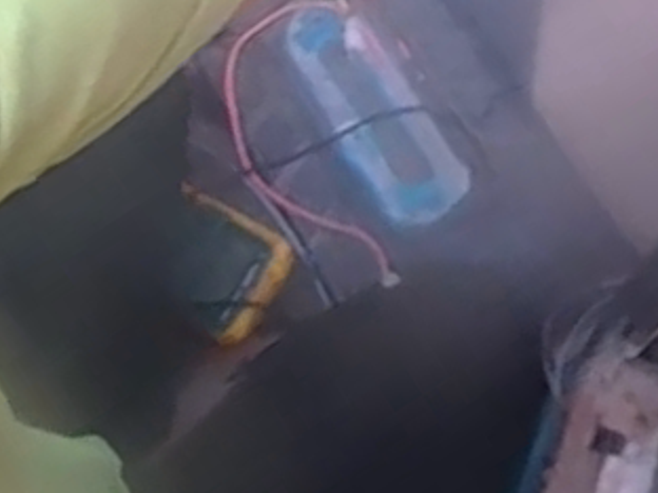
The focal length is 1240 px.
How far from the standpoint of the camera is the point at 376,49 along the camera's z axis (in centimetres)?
106.7

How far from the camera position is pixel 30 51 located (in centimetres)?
24.4

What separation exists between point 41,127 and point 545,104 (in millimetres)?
878

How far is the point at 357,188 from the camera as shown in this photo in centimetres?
100.5

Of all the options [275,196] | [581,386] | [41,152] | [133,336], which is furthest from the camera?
[275,196]

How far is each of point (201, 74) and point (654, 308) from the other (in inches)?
19.06

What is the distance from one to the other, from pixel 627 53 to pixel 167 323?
0.504 metres

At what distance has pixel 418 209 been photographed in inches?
39.68

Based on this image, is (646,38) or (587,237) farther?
(646,38)

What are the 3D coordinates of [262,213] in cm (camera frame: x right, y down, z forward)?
(-5.2, -2.6, 96.9)

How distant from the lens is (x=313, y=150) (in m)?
1.018

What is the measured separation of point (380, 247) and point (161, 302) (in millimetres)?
191

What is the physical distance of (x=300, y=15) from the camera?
1.069 metres

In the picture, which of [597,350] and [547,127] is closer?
[597,350]

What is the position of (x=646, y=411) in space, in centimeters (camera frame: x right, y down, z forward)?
(18.1, 9.4, 71.2)

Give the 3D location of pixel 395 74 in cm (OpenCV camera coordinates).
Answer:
(5.7, -14.8, 105.7)

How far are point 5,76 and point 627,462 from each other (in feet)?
1.789

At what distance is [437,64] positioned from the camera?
1077 millimetres

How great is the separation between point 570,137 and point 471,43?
125 mm

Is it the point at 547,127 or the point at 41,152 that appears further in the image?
the point at 547,127

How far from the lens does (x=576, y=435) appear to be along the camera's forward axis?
706 mm

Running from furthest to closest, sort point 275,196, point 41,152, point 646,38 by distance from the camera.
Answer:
point 646,38, point 275,196, point 41,152

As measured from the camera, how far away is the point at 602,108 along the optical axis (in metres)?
1.070
